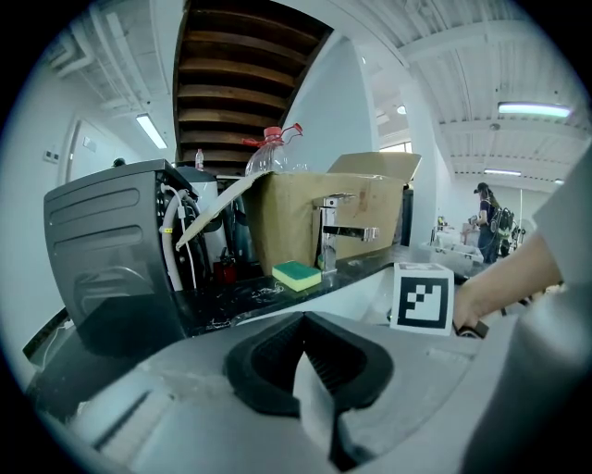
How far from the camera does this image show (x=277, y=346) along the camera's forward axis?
0.07 meters

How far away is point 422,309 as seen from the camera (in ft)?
0.33

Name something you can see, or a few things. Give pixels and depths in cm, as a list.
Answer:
- green sponge [296,274]: 25.8 cm

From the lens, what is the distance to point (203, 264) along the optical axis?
1.993ft

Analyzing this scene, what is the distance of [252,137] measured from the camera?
1503 mm

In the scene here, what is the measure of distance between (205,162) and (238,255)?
1426mm

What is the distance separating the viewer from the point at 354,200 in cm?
37.1

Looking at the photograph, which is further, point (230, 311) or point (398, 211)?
point (398, 211)

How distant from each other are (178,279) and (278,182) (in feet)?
1.23

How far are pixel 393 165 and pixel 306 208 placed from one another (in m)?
0.59

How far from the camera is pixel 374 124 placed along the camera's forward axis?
69.4 cm

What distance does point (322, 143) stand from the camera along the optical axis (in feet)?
3.41

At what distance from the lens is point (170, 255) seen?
291 millimetres

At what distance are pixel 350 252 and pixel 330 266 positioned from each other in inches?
5.91

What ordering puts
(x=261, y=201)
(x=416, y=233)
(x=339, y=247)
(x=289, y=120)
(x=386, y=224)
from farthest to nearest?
1. (x=289, y=120)
2. (x=416, y=233)
3. (x=386, y=224)
4. (x=339, y=247)
5. (x=261, y=201)

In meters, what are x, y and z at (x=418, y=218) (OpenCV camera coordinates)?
(1.179, -0.213, 1.136)

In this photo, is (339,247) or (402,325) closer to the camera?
(402,325)

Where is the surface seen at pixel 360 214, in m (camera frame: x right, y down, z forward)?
(0.183, -0.076, 0.400)
